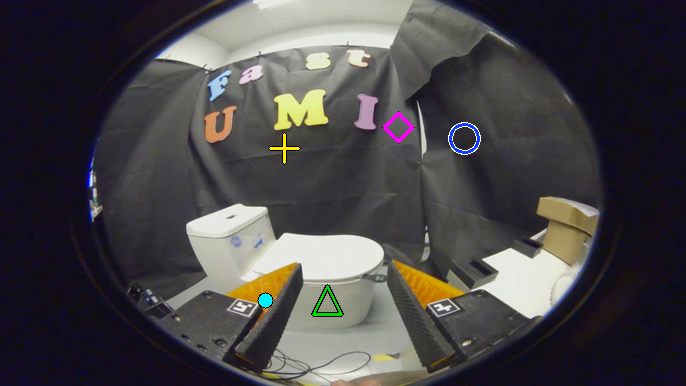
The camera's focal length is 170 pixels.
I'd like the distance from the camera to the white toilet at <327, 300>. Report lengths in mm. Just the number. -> 424
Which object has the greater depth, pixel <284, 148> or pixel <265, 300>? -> pixel <284, 148>
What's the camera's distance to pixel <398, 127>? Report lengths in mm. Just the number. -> 1046
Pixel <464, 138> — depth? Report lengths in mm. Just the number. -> 595
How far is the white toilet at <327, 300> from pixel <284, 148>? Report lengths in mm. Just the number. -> 1076
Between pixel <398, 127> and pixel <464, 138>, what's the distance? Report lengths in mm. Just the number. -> 539
